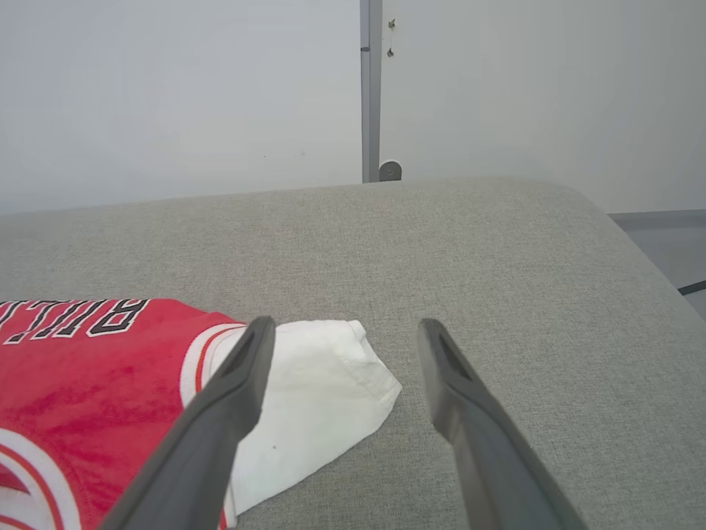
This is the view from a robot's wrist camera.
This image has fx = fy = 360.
range to the point at x=363, y=117:
59.0 centimeters
closer to viewer the point at x=583, y=470 vs the point at x=487, y=189:
the point at x=583, y=470
Euclidean the point at x=696, y=221–the point at x=696, y=280:
24.0 centimeters
